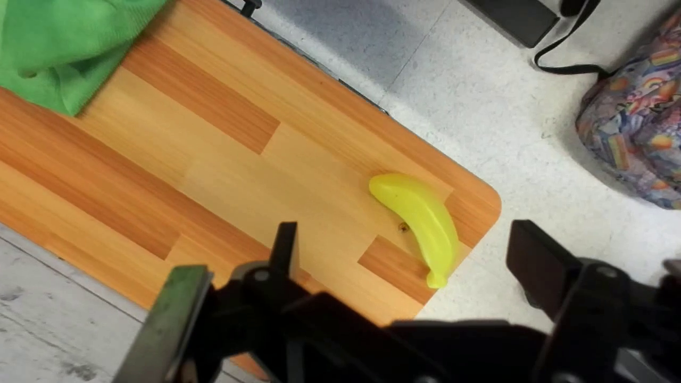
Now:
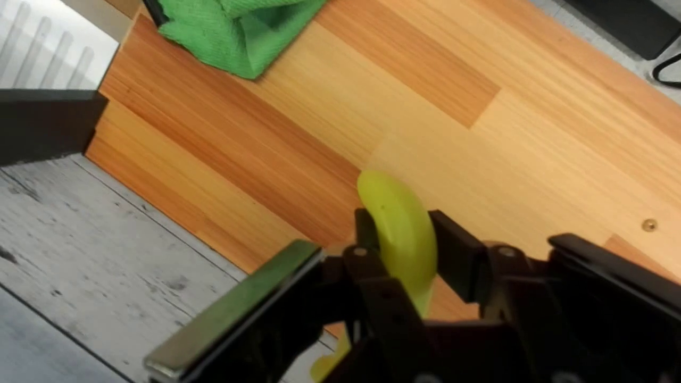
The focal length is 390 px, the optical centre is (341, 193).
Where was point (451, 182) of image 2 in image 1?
[252, 198]
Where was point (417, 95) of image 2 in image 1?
[215, 128]
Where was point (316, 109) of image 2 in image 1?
[133, 139]
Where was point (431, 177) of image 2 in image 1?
[235, 194]
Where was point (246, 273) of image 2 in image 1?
[94, 279]
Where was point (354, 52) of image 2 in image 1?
[158, 92]
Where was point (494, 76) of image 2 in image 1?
[273, 112]
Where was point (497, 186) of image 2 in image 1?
[288, 200]
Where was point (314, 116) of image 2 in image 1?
[132, 145]
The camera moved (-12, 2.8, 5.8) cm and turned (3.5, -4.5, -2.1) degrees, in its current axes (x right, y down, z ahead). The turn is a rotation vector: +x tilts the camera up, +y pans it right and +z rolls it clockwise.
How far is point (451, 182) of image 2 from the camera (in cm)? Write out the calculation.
Same point in image 1: (252, 198)
Lens distortion: small
Without the rotation = (252, 198) rotated by (-3.5, 4.5, 2.1) degrees = (283, 219)
Parallax in x = 283 − 451 = -168 px
Pixels from centre = 283 − 341 = -58 px
Depth = (focal length × move right − pixels from centre × move ahead) ÷ parallax = (390 × (-12) − (-58) × 5.8) ÷ (-168) = (-4680 − (-336.4)) ÷ (-168) = -4343.6 ÷ (-168) = 25.9 cm
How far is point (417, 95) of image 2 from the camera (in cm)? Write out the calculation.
Same point in image 1: (215, 128)
Lens distortion: small
Without the rotation = (215, 128) rotated by (-3.5, 4.5, 2.1) degrees = (251, 150)
Parallax in x = 251 − 417 = -166 px
Pixels from centre = 251 − 341 = -90 px
Depth = (focal length × move right − pixels from centre × move ahead) ÷ parallax = (390 × (-12) − (-90) × 5.8) ÷ (-166) = (-4680 − (-522)) ÷ (-166) = -4158 ÷ (-166) = 25.0 cm
